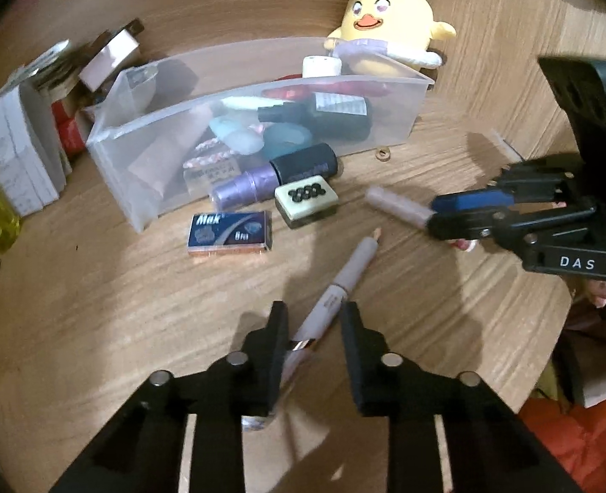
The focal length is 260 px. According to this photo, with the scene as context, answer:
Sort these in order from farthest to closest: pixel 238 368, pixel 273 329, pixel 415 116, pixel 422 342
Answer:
1. pixel 415 116
2. pixel 422 342
3. pixel 273 329
4. pixel 238 368

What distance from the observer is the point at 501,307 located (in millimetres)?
134

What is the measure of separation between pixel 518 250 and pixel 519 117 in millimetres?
311

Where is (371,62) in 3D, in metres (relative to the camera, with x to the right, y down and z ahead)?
(0.071, -0.199, 0.224)

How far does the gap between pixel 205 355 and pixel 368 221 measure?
0.427 feet

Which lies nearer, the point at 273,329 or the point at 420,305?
the point at 273,329

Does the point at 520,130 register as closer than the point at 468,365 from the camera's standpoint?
No

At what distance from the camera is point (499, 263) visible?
15.4 cm

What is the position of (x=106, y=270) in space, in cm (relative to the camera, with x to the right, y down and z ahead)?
(-13.2, 1.6, 13.8)

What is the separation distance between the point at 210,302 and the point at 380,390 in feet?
0.33

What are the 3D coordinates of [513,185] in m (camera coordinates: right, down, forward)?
(0.140, -0.041, 0.129)

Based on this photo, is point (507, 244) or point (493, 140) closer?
point (507, 244)

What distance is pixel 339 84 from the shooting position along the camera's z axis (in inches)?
5.71

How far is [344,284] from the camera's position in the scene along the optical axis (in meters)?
0.13

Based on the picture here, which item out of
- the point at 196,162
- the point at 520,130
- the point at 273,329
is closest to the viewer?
the point at 273,329

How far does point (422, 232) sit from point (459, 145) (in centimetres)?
16.8

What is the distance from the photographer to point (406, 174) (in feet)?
0.67

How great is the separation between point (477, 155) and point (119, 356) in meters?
0.37

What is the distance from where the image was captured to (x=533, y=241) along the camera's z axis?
86 mm

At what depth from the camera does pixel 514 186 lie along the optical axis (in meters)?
0.13

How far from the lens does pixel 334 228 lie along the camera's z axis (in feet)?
0.54

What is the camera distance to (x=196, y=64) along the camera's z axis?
205 mm

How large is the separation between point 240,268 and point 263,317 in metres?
0.03
